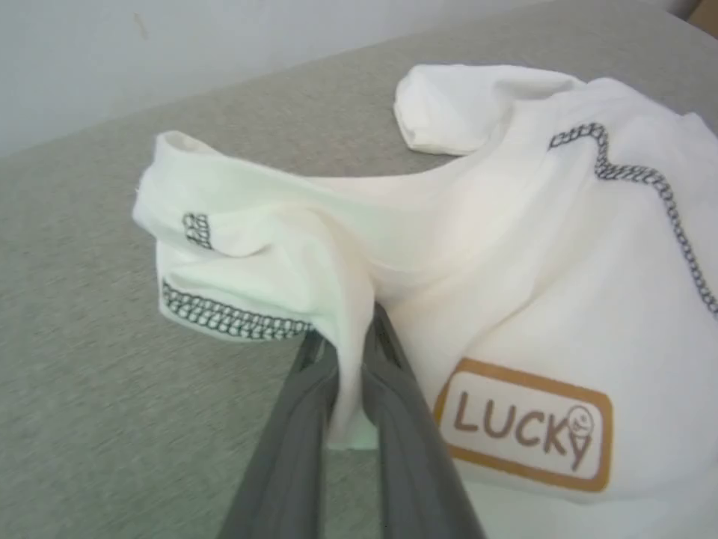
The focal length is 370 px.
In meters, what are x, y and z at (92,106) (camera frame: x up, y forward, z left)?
(0.140, 0.309, 0.230)

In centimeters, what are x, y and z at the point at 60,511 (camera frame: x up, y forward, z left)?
(-7.6, 11.2, 9.3)

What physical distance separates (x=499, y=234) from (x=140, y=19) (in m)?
0.319

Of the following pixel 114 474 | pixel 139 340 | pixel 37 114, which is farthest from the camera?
pixel 37 114

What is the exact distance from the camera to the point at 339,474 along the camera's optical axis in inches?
4.80

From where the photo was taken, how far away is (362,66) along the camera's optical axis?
0.284 meters

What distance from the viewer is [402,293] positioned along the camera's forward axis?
13.8cm

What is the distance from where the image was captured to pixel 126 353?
0.464 ft

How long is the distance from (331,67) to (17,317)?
254 millimetres

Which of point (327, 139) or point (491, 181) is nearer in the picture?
point (491, 181)

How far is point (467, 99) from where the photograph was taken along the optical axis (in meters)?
0.222

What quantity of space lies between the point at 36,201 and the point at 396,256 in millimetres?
192

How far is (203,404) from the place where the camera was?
0.433 feet

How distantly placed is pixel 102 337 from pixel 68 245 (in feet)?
0.189

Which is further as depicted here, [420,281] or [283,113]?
[283,113]

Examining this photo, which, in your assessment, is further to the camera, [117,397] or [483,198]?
[483,198]

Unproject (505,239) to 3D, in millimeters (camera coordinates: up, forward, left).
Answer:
(12, 149, -60)

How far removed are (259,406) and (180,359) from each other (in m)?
0.037

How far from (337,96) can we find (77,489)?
24.9 cm

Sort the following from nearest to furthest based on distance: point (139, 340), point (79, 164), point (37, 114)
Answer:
point (139, 340), point (79, 164), point (37, 114)

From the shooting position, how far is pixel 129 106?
1.064 feet

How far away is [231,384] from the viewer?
5.38 inches

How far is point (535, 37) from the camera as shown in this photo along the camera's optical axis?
1.100 feet
